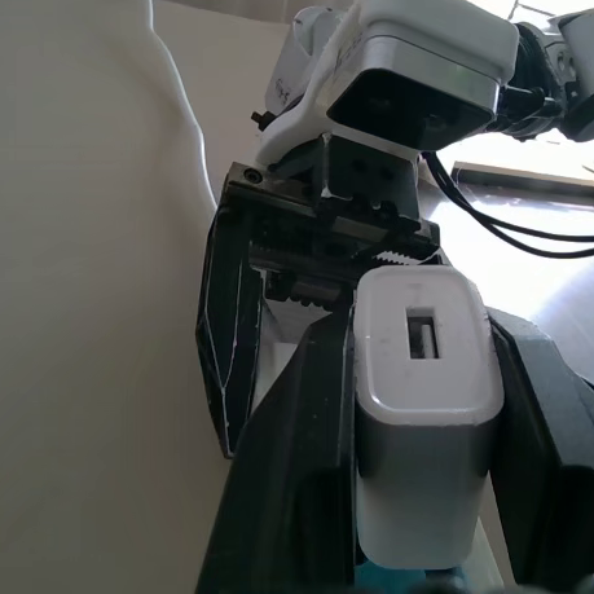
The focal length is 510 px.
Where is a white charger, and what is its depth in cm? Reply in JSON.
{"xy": [422, 419], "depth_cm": 7.1}
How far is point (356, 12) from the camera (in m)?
0.13
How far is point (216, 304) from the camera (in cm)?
14.1
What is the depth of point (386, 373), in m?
0.07
